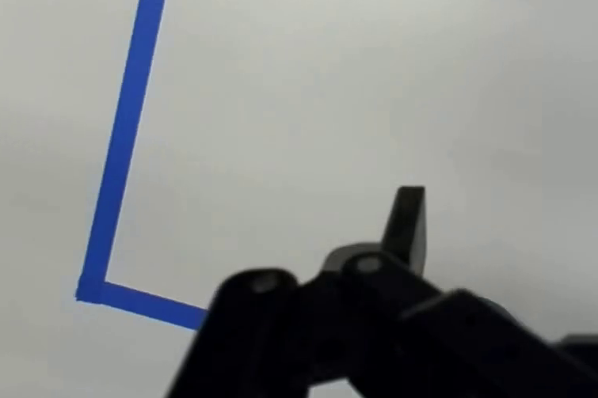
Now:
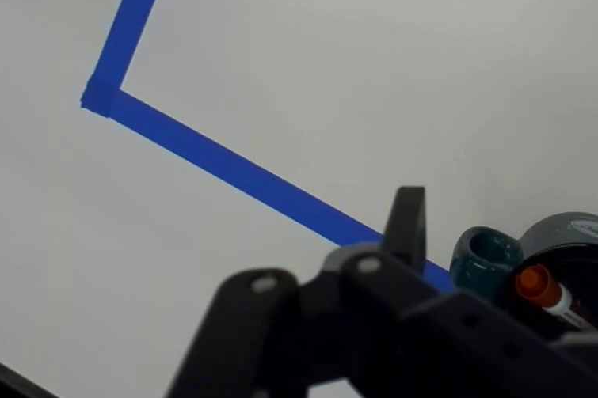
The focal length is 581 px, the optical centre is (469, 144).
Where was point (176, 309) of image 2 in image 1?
out of view
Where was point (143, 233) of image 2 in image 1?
[146, 385]
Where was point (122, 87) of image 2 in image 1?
[107, 278]
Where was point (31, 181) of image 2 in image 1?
[47, 366]
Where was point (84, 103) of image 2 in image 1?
[78, 297]
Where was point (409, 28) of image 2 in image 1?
[313, 194]
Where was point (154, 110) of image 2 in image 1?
[135, 291]
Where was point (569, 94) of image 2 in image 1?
[436, 216]
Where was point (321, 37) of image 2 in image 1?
[252, 213]
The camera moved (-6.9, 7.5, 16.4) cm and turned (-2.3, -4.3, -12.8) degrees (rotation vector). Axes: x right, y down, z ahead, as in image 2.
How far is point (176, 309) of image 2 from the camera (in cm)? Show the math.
In image 1: out of view, so can't triangulate
Depth ≈ 45.7 cm
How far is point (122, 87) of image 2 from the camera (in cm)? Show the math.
In image 1: (107, 278)
Lens distortion: small
Without the rotation = (107, 278) rotated by (2.3, 4.3, 12.8) degrees = (150, 174)
Parallax in y = 174 - 87 = 87 px
Pixels from centre = 174 - 144 = 30 px
Depth = (focal length · move down - pixels from centre · move ahead) / parallax = (581 · 7.5 - 30 · 16.4) / 87 = (4357.5 - 492) / 87 = 3865.5 / 87 = 44.4 cm
